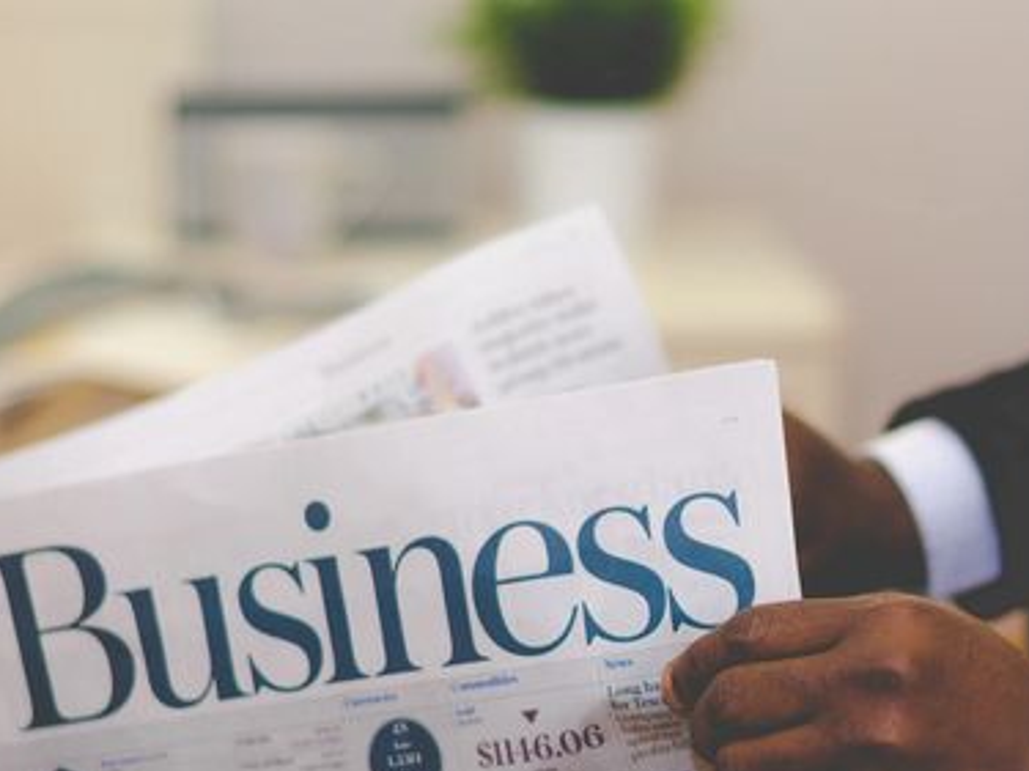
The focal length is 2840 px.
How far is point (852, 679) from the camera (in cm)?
106.8
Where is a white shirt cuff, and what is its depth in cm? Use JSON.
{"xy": [945, 503], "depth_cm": 144.1}
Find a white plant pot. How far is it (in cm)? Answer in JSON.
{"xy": [591, 163], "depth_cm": 236.5}
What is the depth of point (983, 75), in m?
2.765
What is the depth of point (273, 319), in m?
2.129
